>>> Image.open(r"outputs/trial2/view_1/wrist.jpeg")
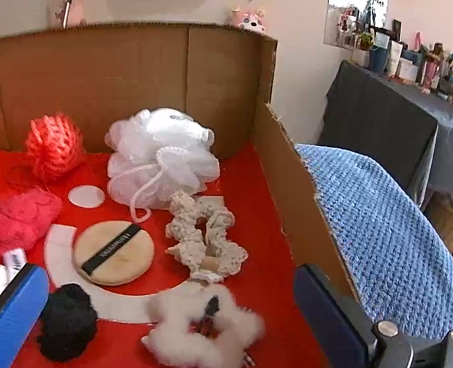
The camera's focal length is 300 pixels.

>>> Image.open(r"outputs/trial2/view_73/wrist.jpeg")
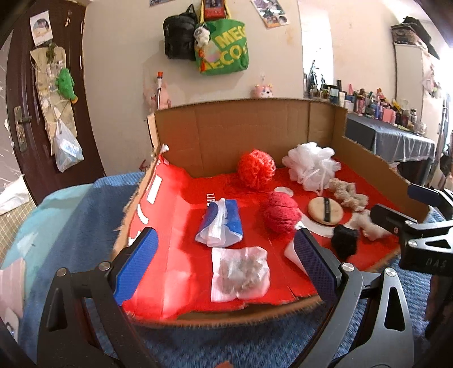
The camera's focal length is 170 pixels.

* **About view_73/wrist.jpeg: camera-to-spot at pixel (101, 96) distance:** 39 inches
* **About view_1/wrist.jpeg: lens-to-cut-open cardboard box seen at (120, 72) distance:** 10 inches
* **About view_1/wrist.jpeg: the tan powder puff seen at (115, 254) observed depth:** 7 inches
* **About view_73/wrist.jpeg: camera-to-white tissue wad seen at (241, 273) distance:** 6 inches
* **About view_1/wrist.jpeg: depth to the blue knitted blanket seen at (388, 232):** 10 inches
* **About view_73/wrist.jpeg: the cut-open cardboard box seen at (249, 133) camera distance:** 12 inches
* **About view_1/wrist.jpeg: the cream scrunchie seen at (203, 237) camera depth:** 8 inches
